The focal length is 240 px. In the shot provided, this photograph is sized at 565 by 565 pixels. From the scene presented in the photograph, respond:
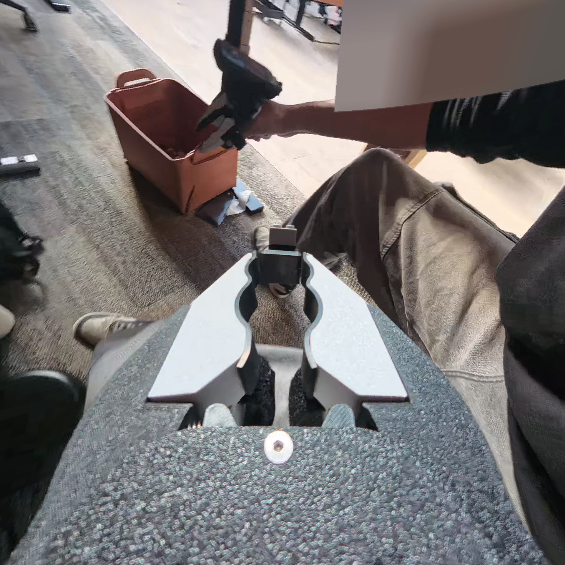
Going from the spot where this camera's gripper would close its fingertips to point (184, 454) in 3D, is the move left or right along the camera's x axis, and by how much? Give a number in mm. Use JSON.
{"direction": "left", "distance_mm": 20}

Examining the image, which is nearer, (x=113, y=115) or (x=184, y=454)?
(x=184, y=454)

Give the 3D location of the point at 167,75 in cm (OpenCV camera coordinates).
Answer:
(-71.6, -128.8, 147.3)

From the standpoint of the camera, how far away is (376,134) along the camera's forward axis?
41.0 centimetres

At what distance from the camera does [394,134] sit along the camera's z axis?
1.297 feet

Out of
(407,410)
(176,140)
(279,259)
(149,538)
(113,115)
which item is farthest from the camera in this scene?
(176,140)

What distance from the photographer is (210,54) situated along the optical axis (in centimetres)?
179.8

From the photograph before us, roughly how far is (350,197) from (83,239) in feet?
2.873

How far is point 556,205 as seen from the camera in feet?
0.880

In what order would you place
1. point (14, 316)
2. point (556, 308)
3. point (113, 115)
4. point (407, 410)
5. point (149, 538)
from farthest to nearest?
point (113, 115)
point (14, 316)
point (556, 308)
point (407, 410)
point (149, 538)

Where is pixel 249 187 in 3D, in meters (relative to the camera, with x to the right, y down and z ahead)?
(-0.165, -0.477, 1.191)

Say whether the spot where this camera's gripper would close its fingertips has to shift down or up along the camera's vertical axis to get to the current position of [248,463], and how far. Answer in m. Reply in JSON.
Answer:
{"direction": "down", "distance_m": 0.051}

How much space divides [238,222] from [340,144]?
1151mm

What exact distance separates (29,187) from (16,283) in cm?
39.6

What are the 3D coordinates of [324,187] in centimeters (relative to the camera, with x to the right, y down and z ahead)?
(10.7, -24.5, 61.1)

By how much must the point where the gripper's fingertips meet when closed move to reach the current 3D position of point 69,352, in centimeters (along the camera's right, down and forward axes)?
(-57.6, 20.5, 49.0)

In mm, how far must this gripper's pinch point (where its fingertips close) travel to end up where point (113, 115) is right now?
1054

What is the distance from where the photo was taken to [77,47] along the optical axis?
1.336m

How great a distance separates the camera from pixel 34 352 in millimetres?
619

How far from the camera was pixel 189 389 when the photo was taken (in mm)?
64

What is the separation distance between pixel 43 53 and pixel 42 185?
978 millimetres

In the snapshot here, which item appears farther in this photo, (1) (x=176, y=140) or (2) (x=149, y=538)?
(1) (x=176, y=140)

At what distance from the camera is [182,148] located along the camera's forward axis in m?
1.168

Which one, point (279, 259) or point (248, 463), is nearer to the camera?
point (248, 463)

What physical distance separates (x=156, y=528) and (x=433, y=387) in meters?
0.069

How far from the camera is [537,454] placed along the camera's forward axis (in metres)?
0.245

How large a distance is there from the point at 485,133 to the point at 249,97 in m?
0.378
